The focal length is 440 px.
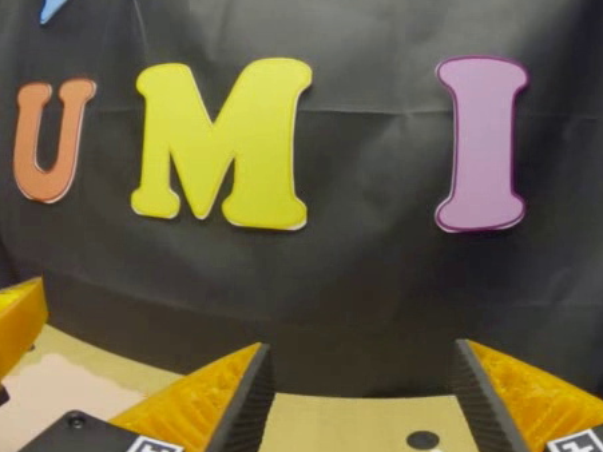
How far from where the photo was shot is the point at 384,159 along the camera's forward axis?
67.8 centimetres

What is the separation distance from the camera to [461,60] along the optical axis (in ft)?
2.082

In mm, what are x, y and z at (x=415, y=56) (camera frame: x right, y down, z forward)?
(181, -313, 651)

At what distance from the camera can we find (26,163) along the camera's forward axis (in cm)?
88.6

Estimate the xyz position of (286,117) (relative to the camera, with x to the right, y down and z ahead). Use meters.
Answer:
(-0.026, -0.203, 0.705)

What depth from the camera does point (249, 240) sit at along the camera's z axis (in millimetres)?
755

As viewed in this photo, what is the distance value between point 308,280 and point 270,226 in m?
0.119

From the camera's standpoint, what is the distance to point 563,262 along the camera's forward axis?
2.204ft

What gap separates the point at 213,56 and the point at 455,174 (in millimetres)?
480

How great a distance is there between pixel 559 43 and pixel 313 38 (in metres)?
0.432

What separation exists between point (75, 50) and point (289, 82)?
0.542 metres

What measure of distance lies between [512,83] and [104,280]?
88.3cm

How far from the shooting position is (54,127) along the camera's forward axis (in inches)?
33.60

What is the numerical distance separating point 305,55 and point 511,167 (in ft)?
1.326

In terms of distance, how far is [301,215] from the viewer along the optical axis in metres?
0.724

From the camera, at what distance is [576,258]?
66.8 cm

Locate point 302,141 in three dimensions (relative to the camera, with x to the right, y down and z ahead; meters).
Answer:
(0.001, -0.157, 0.704)

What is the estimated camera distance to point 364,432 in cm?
66.8
